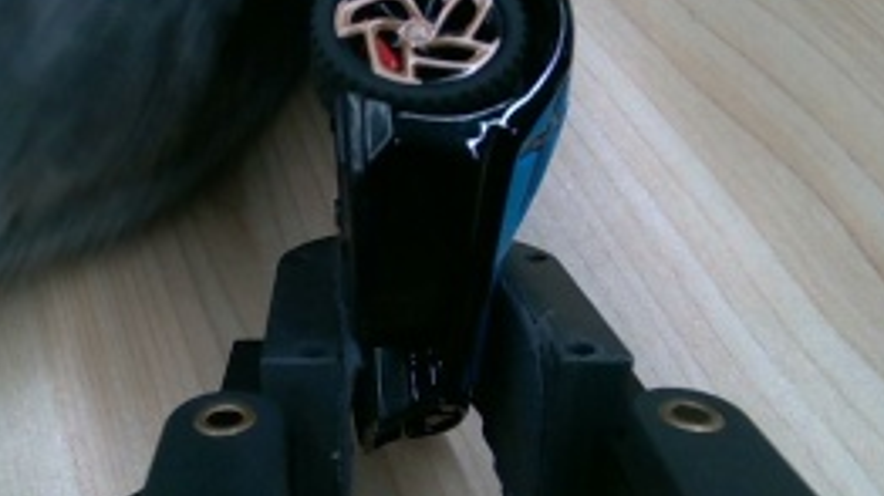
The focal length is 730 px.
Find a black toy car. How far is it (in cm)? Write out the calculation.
Location: (443, 25)
Edges: (339, 143), (551, 143)
Size in pixels = 551 - 339 = 212 px
Actual size ≈ 2.1 cm
Distance from the camera = focal length * actual size / size in pixels = 730 * 2.1 / 212 = 7.2 cm
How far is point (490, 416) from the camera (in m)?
0.09
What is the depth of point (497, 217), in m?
0.07
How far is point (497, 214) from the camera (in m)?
0.07
